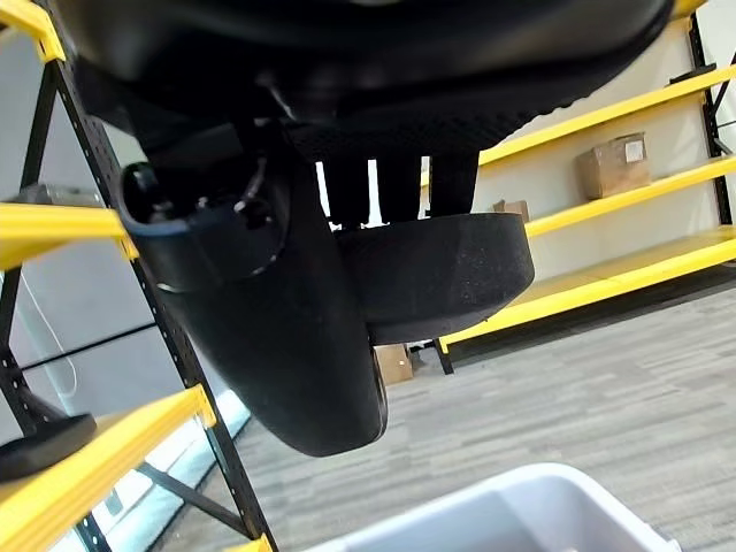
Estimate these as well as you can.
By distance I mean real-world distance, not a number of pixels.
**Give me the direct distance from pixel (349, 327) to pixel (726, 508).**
About 105.5 centimeters, straight-line.

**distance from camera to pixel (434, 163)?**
9.5 centimeters or so.

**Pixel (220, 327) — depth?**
The depth is 6.5 centimeters.

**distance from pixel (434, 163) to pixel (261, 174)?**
About 5.6 centimeters.

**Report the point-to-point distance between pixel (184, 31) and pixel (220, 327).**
Approximately 4.5 centimeters.

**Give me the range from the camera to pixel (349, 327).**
Close to 7.2 centimeters.

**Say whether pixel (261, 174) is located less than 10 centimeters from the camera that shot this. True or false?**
True.

